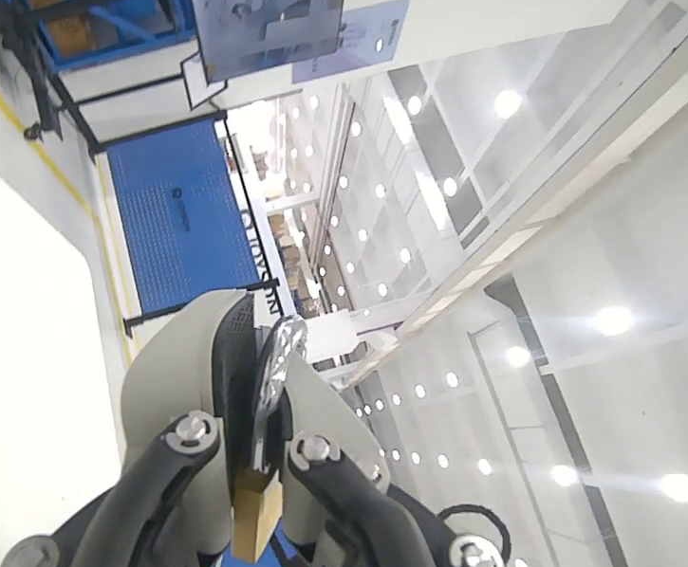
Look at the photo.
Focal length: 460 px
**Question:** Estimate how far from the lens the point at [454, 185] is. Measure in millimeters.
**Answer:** 7982 millimeters

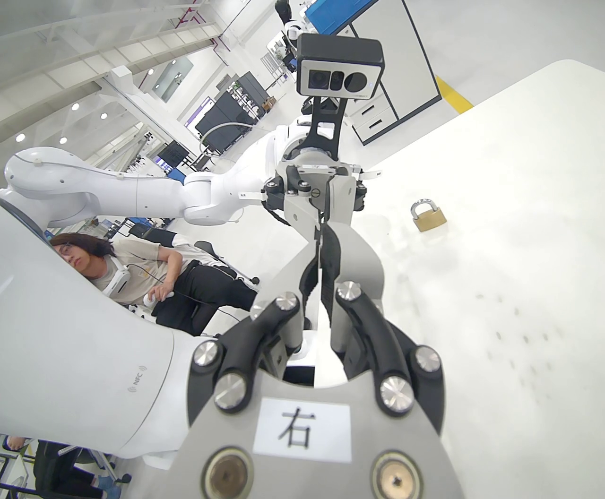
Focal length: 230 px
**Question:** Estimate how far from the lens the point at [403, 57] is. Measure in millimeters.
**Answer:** 1634 millimeters

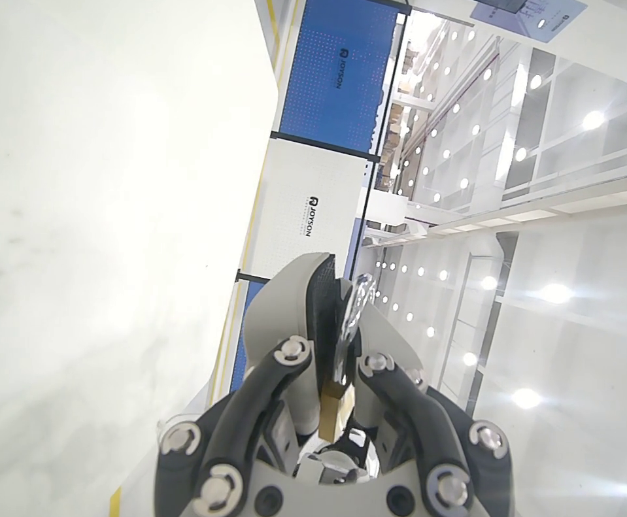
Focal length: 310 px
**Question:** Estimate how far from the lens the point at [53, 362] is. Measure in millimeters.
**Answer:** 209 millimeters

